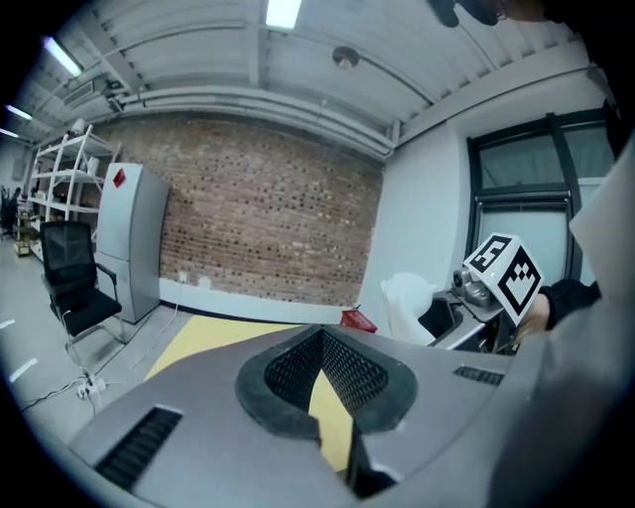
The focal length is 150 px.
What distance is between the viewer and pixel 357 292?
2.047 metres

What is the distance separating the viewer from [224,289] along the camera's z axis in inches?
60.99

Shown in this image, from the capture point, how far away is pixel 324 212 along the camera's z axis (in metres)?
1.768

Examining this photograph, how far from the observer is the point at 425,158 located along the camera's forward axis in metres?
1.252

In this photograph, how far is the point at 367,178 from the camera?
1872mm

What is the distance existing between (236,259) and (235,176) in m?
0.931

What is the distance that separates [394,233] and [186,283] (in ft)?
8.247

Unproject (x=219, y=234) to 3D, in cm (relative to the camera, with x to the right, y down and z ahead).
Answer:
(-109.3, -20.1, 146.2)

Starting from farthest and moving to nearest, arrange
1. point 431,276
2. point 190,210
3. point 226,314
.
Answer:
1. point 226,314
2. point 190,210
3. point 431,276

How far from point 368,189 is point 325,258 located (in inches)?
43.64

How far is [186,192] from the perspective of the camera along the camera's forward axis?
1.279 metres

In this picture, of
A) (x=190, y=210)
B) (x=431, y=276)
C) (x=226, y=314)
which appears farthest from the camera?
(x=226, y=314)

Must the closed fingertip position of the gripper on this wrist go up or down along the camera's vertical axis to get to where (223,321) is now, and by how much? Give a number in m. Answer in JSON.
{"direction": "down", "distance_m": 0.261}

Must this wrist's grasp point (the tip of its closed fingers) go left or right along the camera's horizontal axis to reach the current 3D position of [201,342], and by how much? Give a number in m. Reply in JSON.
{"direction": "left", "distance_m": 0.437}

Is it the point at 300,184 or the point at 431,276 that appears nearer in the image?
the point at 431,276

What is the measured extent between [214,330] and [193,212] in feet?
4.868

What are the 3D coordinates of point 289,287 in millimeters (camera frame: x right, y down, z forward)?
(-366, 415, 1764)

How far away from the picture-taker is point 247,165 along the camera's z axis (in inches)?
56.77

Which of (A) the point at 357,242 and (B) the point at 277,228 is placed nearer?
(B) the point at 277,228

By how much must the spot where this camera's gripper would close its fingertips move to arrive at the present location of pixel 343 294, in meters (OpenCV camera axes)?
(0.323, 0.511, 1.880)

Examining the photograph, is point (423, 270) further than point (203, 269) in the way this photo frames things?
No

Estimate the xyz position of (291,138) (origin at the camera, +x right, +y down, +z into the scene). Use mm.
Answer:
(-340, -1378, 1528)

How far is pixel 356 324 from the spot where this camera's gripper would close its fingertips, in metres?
1.315

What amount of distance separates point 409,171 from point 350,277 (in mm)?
1520

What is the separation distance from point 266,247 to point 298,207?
0.579 m

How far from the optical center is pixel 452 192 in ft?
3.183

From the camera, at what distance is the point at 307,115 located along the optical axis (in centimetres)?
126.4
